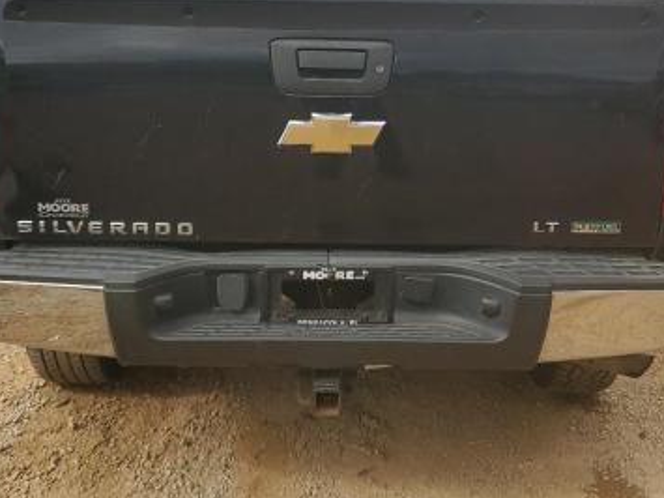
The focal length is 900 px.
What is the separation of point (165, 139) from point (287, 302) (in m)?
0.59

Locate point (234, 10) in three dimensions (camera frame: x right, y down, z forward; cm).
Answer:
(-27, -66, 247)

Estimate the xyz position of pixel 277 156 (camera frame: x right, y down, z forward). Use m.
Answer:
(-0.15, -0.27, 2.56)

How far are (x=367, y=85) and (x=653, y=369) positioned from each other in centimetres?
224

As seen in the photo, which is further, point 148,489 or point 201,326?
point 148,489

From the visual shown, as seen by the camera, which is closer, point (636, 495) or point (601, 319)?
point (601, 319)

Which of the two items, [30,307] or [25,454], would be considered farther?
[25,454]

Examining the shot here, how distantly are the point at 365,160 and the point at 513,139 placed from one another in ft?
1.41

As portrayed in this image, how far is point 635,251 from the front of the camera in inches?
106

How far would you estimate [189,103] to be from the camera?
2.53 meters

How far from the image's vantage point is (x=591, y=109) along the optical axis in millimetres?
2537

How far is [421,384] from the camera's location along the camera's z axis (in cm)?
381

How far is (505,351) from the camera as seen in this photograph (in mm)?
2585

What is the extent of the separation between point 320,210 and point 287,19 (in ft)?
1.80

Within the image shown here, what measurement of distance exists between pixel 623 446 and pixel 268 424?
52.6 inches

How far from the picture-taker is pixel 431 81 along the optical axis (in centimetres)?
251

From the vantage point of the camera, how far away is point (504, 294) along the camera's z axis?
254 cm

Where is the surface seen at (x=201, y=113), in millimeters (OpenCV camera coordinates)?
(-371, -386, 2535)

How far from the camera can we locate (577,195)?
2.61 metres

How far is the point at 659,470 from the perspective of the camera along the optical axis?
3.22 m

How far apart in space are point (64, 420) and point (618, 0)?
2474 millimetres
